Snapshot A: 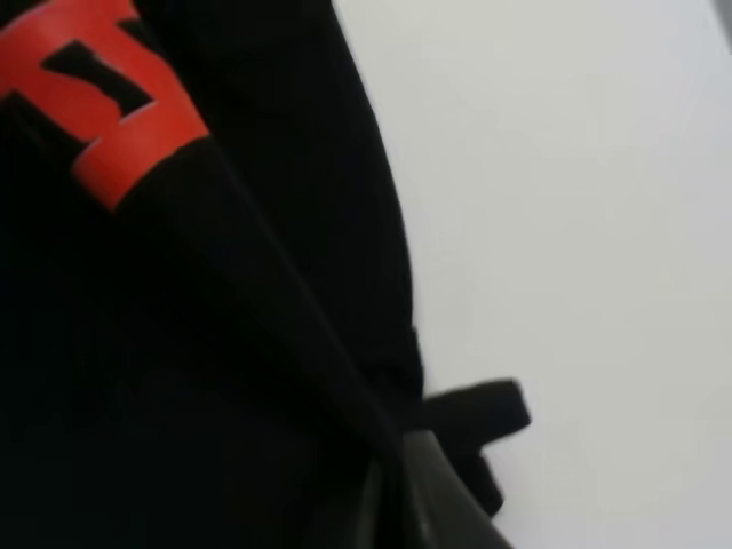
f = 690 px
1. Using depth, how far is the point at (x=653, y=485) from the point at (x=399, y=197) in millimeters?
178 millimeters
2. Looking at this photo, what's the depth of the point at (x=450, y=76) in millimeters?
254 millimeters
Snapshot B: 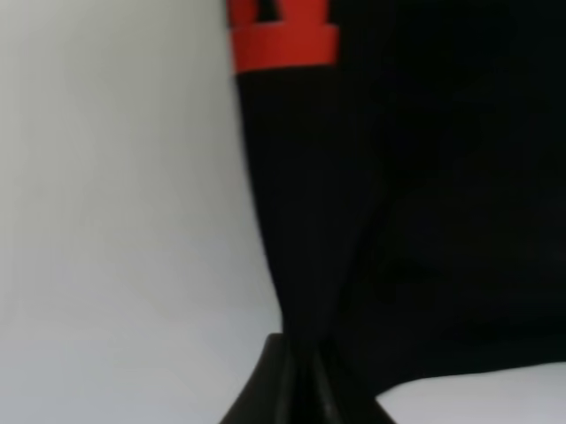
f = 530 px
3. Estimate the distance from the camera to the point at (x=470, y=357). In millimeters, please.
278 millimeters
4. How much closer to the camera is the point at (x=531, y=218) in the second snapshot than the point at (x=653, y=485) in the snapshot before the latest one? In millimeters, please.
54 millimeters
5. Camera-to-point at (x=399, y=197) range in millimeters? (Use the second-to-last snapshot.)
244 millimeters
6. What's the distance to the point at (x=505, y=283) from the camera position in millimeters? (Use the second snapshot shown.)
266 millimeters
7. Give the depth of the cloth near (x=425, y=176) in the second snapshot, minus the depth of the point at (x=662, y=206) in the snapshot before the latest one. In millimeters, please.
-68 millimeters
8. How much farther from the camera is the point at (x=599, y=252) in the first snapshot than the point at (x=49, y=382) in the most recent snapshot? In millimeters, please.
39 millimeters
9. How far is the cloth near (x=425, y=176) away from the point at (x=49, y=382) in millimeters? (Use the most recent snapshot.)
200 millimeters
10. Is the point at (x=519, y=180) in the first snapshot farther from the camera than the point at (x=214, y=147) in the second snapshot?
yes
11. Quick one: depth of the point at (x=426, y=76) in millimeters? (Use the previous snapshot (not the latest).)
249 millimeters
